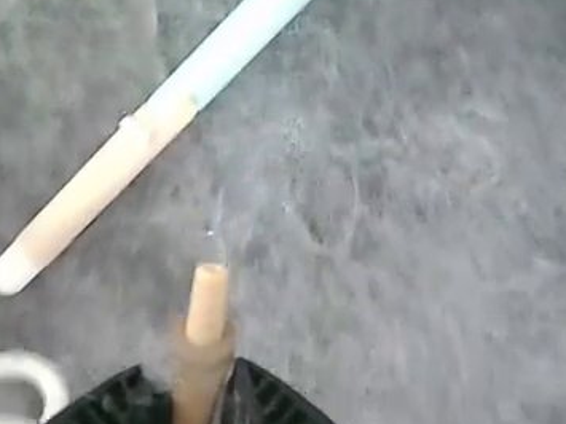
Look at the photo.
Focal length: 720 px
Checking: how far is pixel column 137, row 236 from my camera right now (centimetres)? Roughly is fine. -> Roughly 21 cm.
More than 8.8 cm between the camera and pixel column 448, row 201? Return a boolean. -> True
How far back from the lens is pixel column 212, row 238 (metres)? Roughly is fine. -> Roughly 0.21 m.
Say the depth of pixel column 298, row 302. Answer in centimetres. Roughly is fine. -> Roughly 22 cm.
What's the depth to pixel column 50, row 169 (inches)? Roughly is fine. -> Roughly 8 in.
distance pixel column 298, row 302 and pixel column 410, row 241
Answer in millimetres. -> Roughly 38 mm.
